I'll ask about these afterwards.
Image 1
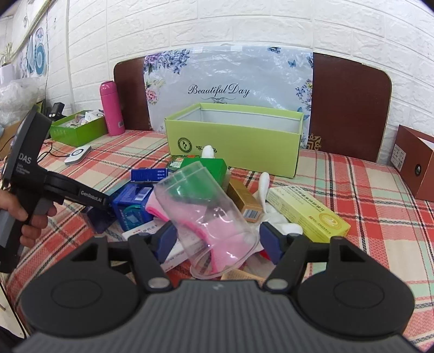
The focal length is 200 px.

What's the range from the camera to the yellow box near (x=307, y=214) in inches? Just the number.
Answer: 9.3
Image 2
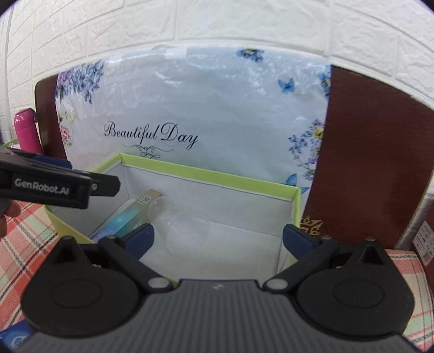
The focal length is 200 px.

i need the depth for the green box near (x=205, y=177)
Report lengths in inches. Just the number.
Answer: 10.4
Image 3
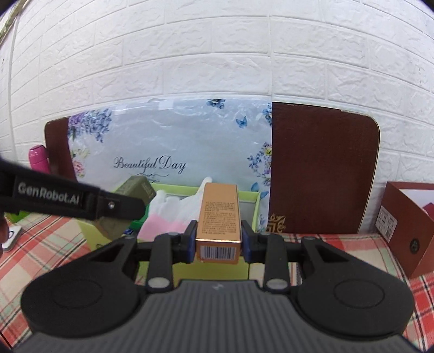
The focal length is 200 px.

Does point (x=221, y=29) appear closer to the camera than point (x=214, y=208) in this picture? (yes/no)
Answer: No.
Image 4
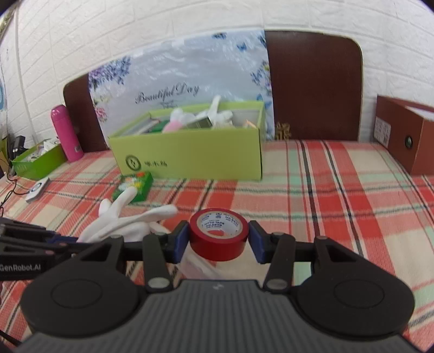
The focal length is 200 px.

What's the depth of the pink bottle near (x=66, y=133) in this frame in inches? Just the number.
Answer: 19.7
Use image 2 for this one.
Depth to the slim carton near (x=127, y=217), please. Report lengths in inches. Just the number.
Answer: 9.7
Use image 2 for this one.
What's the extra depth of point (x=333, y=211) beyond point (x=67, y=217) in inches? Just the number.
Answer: 1.6
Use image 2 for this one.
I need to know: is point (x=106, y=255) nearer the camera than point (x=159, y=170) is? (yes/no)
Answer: Yes.
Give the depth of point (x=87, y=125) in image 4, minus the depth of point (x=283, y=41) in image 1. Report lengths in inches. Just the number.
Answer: 5.6
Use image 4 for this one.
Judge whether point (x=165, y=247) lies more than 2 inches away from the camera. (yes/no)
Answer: Yes.
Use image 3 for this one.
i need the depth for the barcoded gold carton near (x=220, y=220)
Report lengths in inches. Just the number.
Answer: 5.3
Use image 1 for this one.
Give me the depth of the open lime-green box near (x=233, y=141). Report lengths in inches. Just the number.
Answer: 14.4
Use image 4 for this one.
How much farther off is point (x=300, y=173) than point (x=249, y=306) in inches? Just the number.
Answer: 10.3
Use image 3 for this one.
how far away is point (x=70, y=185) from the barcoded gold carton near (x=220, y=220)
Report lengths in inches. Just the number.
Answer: 3.7
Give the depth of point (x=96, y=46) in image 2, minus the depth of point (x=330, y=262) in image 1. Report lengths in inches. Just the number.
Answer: 7.5
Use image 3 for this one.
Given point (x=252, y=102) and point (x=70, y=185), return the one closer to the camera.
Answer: point (x=70, y=185)
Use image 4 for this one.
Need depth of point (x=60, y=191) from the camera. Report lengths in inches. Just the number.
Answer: 14.6
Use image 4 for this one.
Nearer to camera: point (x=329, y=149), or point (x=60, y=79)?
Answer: point (x=329, y=149)
